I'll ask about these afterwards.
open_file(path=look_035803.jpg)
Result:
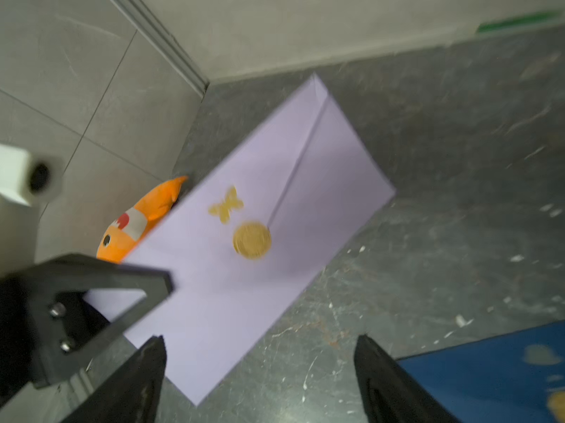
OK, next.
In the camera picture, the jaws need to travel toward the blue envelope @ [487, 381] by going down.
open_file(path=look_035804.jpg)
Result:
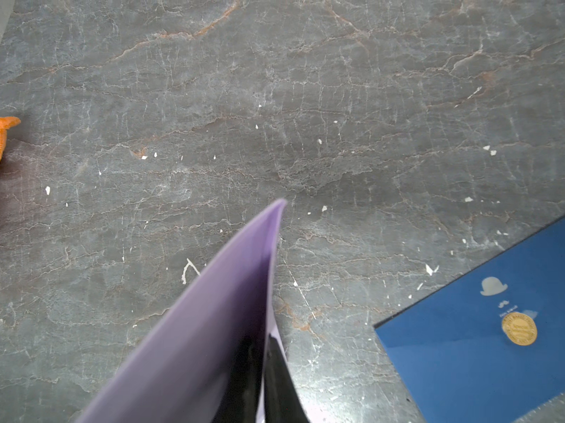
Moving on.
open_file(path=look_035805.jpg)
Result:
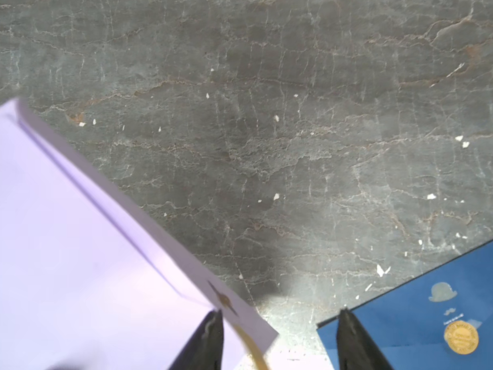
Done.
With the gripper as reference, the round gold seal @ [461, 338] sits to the right.
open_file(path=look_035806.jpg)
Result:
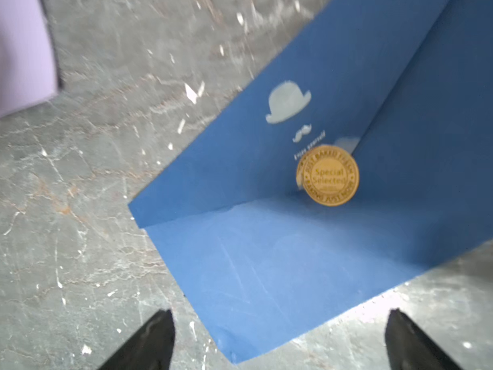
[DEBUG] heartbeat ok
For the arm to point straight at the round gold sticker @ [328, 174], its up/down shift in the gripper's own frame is 1.3 in up.
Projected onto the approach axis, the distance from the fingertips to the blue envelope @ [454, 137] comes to 1.3 in.
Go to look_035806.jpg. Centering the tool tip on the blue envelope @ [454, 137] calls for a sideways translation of 2.5 in right.
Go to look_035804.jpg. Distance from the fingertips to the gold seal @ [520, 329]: 10.1 in.
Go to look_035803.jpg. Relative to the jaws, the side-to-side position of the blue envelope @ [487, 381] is 7.8 in right.
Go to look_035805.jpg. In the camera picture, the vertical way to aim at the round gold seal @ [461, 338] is down.
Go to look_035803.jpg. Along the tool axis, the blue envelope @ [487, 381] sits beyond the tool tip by 2.6 in.
